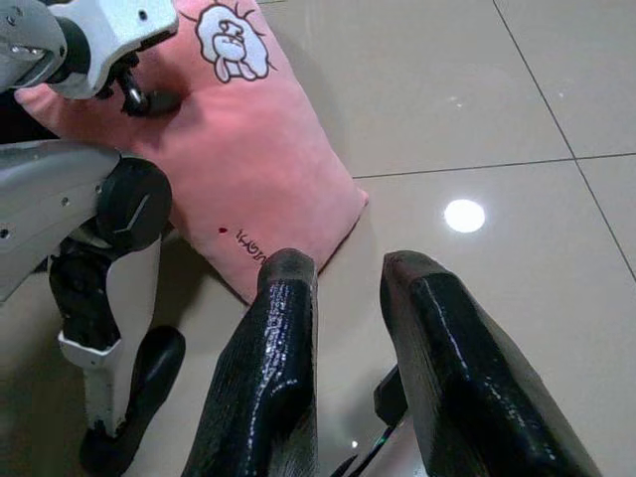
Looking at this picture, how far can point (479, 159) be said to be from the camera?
2.204 feet

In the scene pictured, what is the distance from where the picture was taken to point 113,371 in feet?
1.46

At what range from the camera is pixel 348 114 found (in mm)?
722

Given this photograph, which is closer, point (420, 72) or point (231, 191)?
point (231, 191)

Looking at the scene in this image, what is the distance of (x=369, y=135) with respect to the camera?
27.65 inches

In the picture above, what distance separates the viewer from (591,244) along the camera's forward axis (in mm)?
588

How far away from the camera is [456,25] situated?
32.80 inches

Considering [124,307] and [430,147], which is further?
[430,147]

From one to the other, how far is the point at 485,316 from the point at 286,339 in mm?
33

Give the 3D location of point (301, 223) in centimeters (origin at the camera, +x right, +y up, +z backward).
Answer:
(-2.1, 1.4, -50.7)

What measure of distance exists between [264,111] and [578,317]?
1.587 ft

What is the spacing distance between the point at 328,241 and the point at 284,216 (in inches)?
4.00

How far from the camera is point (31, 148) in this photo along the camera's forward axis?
280 millimetres

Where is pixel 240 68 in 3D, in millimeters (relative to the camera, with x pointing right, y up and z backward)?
(-80, 172, -419)

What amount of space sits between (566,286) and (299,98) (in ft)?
1.45

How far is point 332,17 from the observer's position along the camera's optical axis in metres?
0.86

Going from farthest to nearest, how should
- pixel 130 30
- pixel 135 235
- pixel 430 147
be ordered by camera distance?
pixel 430 147 > pixel 135 235 > pixel 130 30

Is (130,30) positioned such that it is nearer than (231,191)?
Yes

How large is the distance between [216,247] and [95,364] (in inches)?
6.90

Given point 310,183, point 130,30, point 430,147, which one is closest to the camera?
point 130,30

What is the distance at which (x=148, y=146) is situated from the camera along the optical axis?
1.333 ft

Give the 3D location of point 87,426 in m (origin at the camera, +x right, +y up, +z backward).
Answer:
(-0.307, -0.257, -0.535)

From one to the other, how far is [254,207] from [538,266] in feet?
1.35
